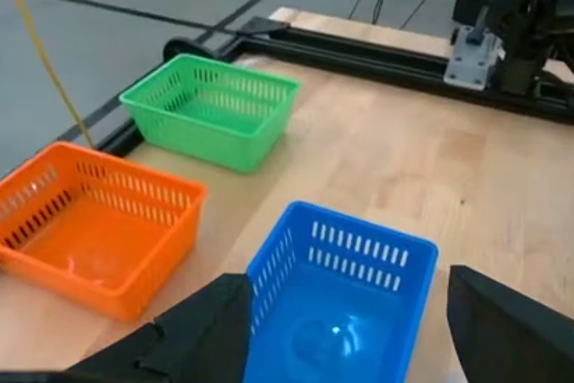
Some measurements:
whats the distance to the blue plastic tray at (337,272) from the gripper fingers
approx. 25.2cm
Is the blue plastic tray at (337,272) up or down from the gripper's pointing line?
down
